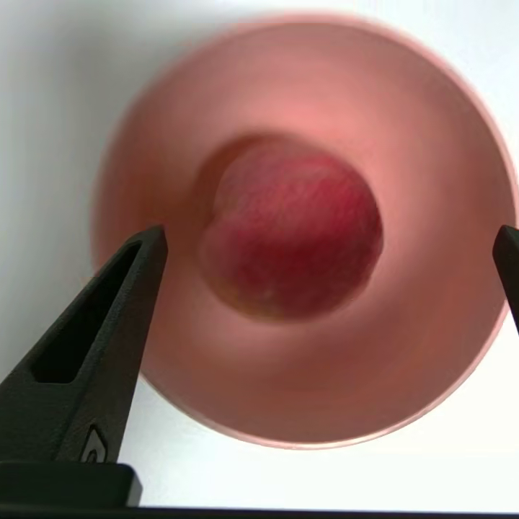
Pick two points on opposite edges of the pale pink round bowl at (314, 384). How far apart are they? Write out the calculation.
True size ≈ 15.8 cm
Opposite edges: (226, 34), (395, 429)
Apparent size = √((395 − 226)² + (429 − 34)²) = 430 px
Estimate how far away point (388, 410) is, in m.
0.177
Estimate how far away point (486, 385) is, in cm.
25.5
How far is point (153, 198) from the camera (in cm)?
18.8
